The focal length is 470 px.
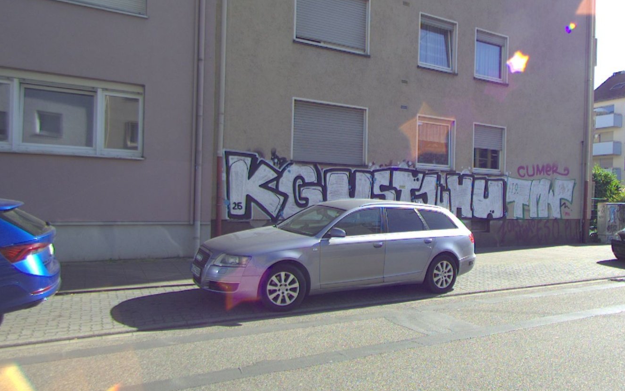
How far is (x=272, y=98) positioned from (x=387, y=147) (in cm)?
338

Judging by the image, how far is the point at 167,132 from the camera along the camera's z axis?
9.99 metres

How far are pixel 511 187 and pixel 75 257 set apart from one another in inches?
474

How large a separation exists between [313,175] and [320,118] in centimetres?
137

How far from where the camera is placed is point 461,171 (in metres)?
13.4

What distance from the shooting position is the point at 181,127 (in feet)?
33.2

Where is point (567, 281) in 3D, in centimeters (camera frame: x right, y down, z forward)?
(491, 159, 855)

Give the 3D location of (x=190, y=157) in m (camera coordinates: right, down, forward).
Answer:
(-2.54, -0.78, 10.14)

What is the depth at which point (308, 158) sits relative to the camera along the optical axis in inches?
452

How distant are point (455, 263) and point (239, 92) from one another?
5955 mm

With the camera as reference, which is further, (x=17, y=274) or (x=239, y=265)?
(x=239, y=265)

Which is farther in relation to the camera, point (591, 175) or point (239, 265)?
point (591, 175)

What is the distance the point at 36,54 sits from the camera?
905 centimetres

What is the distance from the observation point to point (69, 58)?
9280 mm

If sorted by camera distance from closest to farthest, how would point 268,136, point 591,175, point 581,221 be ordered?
point 268,136, point 581,221, point 591,175

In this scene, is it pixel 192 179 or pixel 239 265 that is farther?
pixel 192 179

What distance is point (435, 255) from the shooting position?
753 centimetres

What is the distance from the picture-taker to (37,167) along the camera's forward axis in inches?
358

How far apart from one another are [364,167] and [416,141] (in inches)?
161

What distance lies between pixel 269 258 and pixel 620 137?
170ft

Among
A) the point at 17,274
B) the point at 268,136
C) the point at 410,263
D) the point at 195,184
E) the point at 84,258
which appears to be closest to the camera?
the point at 17,274

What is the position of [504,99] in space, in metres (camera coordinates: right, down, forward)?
(6.06, -2.90, 14.15)

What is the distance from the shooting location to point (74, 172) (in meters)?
9.30
